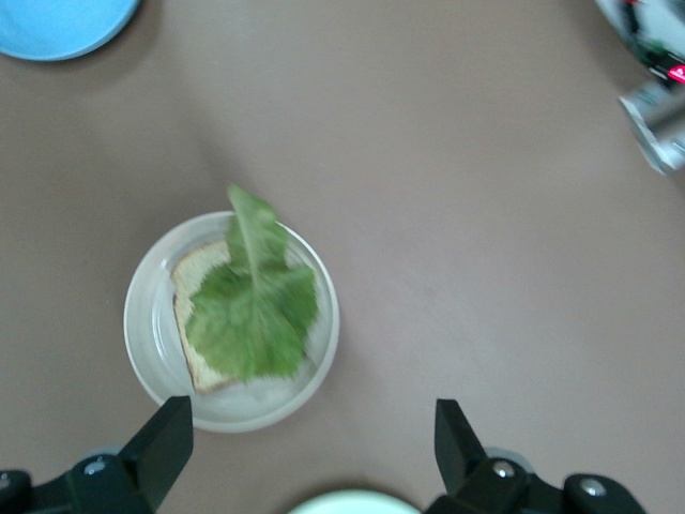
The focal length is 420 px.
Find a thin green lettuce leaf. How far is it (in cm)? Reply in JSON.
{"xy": [255, 310], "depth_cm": 38.1}
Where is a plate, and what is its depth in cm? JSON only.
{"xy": [241, 407], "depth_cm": 38.4}
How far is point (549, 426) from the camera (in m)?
0.39
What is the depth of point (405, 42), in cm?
42.8
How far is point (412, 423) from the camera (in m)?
0.39
